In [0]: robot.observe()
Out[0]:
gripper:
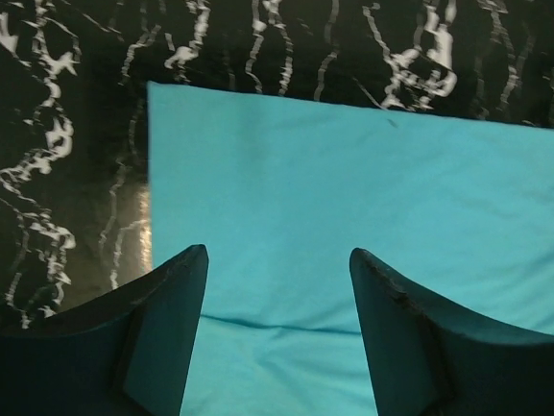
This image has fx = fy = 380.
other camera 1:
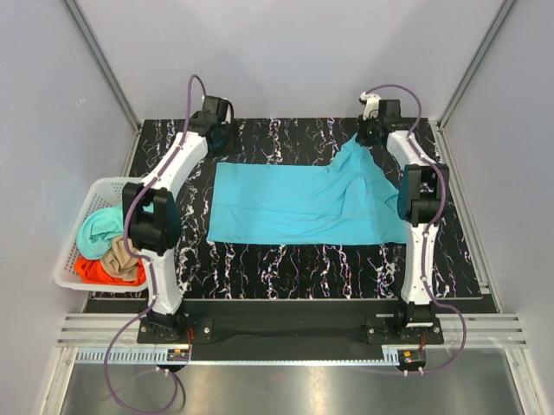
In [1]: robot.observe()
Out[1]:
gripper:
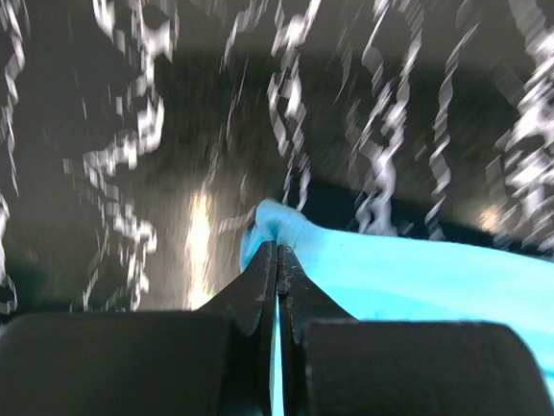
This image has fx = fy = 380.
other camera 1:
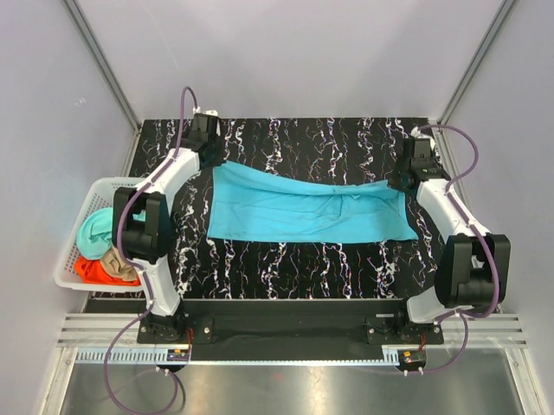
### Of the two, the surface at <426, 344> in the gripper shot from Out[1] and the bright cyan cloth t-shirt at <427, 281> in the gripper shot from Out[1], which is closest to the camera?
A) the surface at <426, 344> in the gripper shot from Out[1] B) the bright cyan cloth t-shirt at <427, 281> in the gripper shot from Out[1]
A

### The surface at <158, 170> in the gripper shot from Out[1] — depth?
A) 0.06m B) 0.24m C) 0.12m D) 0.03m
B

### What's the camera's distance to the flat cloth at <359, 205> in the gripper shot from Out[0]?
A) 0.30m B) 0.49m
A

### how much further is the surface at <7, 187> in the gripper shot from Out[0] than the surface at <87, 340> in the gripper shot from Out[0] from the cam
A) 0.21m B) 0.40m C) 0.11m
A

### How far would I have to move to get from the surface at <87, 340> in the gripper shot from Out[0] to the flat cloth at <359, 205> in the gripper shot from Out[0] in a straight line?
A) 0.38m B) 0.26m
B

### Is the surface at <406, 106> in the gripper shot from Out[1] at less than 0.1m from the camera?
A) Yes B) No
B

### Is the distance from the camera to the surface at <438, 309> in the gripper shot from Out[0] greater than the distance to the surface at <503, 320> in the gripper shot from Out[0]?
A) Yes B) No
B

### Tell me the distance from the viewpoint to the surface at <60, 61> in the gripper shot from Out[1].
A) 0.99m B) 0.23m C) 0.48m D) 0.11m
B

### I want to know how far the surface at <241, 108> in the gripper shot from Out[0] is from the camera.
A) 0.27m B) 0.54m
A

